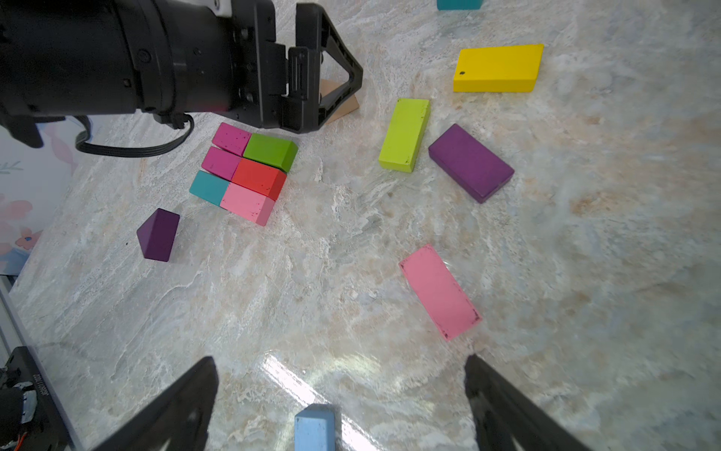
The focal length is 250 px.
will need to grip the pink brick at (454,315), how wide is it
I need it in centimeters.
around 2.8 centimeters
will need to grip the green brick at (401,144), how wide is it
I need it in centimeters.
around 3.2 centimeters
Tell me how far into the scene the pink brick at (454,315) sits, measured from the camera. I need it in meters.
around 0.174 meters
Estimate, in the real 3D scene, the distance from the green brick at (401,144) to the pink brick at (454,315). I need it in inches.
around 5.3 inches
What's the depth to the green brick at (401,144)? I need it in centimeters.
around 22.1 centimeters
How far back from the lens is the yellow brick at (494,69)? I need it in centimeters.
around 20.7 centimeters
